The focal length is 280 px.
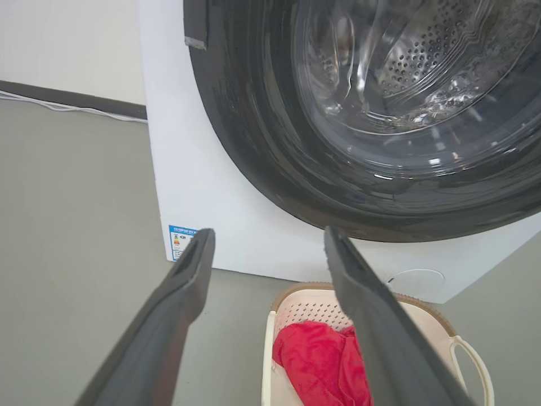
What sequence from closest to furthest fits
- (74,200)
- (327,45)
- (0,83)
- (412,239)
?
(327,45)
(412,239)
(74,200)
(0,83)

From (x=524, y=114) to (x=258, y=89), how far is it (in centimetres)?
31.1

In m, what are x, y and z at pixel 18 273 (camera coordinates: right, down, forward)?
(-0.489, 0.137, 0.521)

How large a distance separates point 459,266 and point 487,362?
223mm

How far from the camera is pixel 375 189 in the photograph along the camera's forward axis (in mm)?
371

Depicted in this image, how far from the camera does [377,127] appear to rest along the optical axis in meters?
0.357

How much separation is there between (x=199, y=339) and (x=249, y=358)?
95 mm

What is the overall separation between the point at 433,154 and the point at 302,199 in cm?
18.2

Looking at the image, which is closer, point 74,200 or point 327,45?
point 327,45

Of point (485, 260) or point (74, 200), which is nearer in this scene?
point (485, 260)

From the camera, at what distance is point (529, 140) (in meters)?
0.306

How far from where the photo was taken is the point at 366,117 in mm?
352

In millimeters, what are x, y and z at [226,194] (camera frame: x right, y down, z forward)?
(-68, -13, 420)

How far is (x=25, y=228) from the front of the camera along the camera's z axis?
591mm

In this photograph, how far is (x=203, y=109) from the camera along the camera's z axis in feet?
1.072

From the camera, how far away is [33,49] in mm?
836

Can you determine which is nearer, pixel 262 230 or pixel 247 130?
pixel 247 130

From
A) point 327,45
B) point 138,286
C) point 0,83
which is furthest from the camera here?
point 0,83

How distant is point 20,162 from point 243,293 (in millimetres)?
715

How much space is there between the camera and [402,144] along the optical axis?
36.1cm

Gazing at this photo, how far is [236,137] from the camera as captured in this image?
0.325 m

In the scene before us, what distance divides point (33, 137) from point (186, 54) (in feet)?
2.677

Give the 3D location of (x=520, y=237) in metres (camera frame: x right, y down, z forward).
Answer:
(0.410, 0.057, 0.433)
